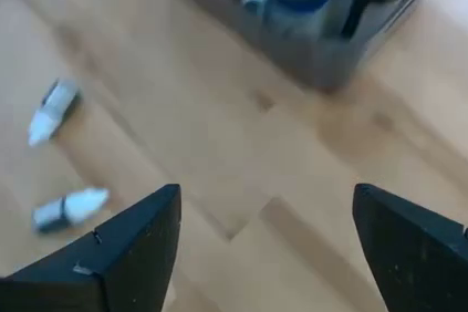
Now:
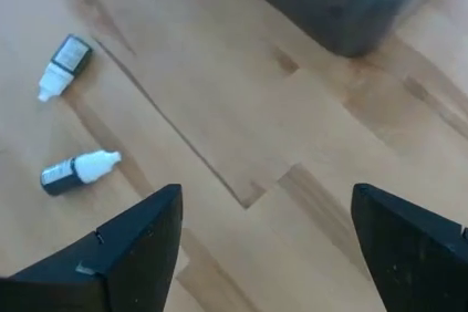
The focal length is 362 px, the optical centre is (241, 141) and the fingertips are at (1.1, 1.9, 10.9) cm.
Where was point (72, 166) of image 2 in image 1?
[62, 205]
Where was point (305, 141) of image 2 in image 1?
[283, 174]
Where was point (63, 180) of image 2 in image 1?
[54, 219]
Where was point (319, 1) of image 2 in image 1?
[287, 47]
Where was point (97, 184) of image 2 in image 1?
[87, 221]
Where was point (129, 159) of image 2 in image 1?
[116, 197]
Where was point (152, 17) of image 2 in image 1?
[135, 59]
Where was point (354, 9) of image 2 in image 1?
[317, 56]
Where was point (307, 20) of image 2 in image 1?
[279, 61]
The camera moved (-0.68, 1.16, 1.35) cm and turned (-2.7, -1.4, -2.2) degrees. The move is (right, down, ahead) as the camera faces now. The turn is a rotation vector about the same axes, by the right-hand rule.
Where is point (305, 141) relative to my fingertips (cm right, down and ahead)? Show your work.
In image 1: (283, 174)
Lens distortion: small
Without the rotation = (283, 174) rotated by (2.7, 1.4, 2.2) degrees = (291, 159)
Parallax in y = 159 - 141 = 18 px
Pixels from centre = 159 - 141 = 18 px
Depth = (focal length * move down - pixels from centre * move ahead) / parallax = (362 * 1.16 - 18 * 1.35) / 18 = (419.92 - 24.3) / 18 = 395.62 / 18 = 22.0 cm
Right of the camera = (x - centre x) * depth / focal length = (305 - 241) * 22.0 / 362 = 3.9 cm
Down from the camera = (y - centre y) * depth / focal length = (141 - 141) * 22.0 / 362 = 0.0 cm
From the fingertips = (right, down, depth) - fingertips = (3.9, 0.0, 22.0) - (1.1, 1.9, 10.9) = (2.8, -1.9, 11.1) cm
Between the fingers? no
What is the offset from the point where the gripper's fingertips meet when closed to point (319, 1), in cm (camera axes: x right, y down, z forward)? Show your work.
In image 1: (287, 47)
Lens distortion: small
Without the rotation = (287, 47) rotated by (2.7, 1.4, 2.2) degrees = (301, 30)
Parallax in y = 30 - 1 = 29 px
Pixels from centre = 30 - 141 = -111 px
Depth = (focal length * move down - pixels from centre * move ahead) / parallax = (362 * 1.16 - (-111) * 1.35) / 29 = (419.92 - (-149.85)) / 29 = 569.77 / 29 = 19.6 cm
Right of the camera = (x - centre x) * depth / focal length = (319 - 241) * 19.6 / 362 = 4.2 cm
Down from the camera = (y - centre y) * depth / focal length = (1 - 141) * 19.6 / 362 = -7.6 cm
From the fingertips = (right, down, depth) - fingertips = (4.2, -7.6, 19.6) - (1.1, 1.9, 10.9) = (3.1, -9.5, 8.7) cm
Between the fingers? no
